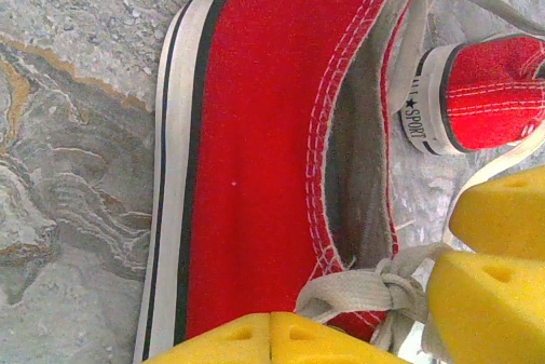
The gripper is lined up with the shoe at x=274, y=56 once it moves 0 cm right and 5 cm up.
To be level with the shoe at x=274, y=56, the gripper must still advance 5 cm.
